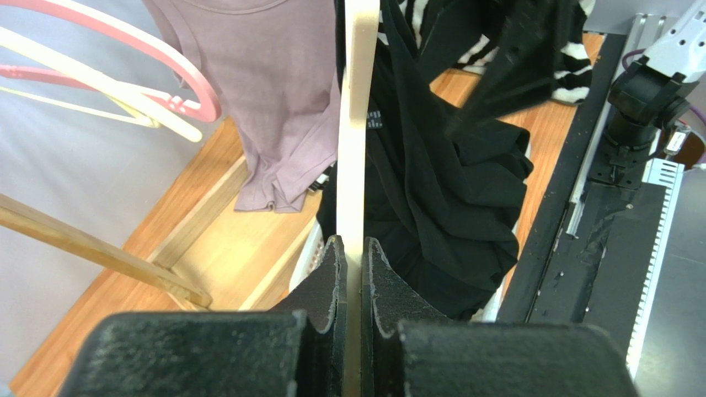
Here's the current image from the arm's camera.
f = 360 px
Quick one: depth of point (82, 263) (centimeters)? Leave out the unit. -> 68.1
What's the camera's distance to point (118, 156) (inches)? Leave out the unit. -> 26.5
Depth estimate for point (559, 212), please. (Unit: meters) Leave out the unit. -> 0.561
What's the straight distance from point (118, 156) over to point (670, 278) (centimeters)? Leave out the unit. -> 91.4
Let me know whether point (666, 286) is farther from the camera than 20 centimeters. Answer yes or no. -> Yes.
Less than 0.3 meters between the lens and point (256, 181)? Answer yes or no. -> No.
